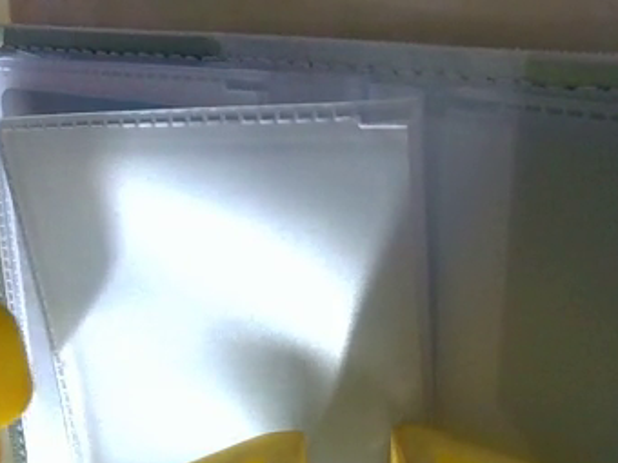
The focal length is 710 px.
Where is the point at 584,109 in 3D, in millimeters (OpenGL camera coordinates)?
(28, 12, -70)

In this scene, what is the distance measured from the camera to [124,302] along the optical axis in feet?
0.389

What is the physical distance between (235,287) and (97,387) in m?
0.044

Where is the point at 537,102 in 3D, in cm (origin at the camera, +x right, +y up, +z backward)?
(2.4, 1.4, -7.2)

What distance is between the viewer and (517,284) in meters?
0.080

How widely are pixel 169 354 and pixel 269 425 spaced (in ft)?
0.067

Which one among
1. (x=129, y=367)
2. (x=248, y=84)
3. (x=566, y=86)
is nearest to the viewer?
(x=566, y=86)

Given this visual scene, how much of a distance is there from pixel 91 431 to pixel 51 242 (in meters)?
0.038

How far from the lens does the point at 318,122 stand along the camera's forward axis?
87 mm

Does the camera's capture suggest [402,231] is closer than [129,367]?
Yes

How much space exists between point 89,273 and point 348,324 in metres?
0.050

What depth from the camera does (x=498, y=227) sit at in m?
0.079

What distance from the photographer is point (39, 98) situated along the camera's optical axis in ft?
0.379

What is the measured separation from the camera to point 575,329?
0.254 feet

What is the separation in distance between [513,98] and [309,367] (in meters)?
0.048

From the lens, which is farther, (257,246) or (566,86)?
(257,246)

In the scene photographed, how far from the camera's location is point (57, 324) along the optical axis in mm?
131

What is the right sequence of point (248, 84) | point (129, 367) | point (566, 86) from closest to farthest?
point (566, 86) → point (248, 84) → point (129, 367)

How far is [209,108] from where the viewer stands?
96 millimetres

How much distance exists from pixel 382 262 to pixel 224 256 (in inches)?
1.02

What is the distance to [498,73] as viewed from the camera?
7.4 centimetres

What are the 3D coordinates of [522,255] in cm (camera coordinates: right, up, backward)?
(2.4, -0.3, -7.8)

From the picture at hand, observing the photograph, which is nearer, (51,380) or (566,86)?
(566,86)
